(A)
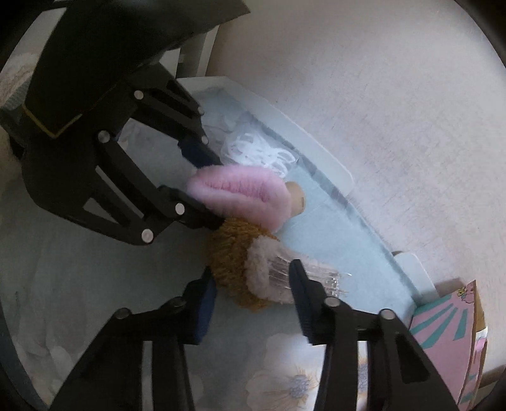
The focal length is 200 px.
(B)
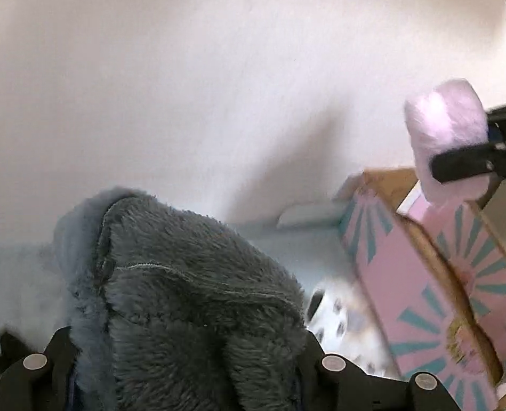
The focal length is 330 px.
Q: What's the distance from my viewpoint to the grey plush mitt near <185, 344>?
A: 7.2 cm
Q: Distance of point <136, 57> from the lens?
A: 21.2 cm
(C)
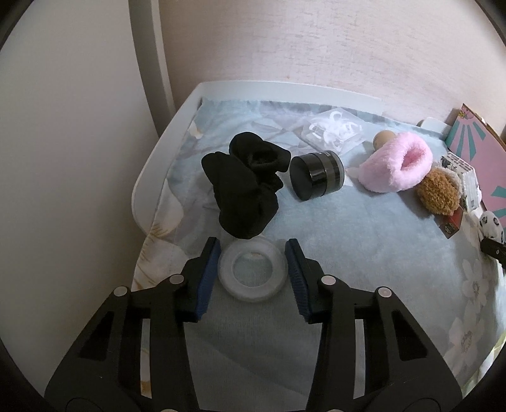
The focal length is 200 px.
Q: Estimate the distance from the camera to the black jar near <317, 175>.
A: 13.5 cm
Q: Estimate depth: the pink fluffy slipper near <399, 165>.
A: 13.4 cm
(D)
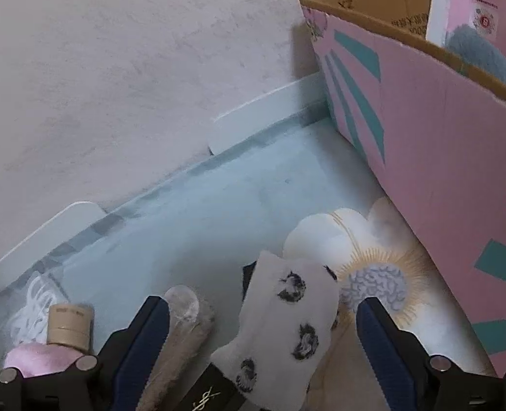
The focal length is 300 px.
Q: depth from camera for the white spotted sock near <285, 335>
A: 10.1 cm
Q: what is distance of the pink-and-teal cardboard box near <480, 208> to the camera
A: 8.0 cm
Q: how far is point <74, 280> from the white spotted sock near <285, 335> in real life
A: 18.6 cm
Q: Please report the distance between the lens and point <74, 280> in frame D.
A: 20.3 cm
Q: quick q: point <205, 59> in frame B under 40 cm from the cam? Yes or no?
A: yes
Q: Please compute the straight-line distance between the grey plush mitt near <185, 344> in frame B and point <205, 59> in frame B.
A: 21.3 cm
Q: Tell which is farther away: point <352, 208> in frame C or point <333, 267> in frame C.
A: point <352, 208> in frame C
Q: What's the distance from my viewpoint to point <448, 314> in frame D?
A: 11.1 cm
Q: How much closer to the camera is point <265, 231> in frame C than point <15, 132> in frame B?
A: 6.7 cm
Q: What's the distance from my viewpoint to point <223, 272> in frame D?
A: 16.6 cm
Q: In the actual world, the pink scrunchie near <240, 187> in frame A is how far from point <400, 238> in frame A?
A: 18.7 cm
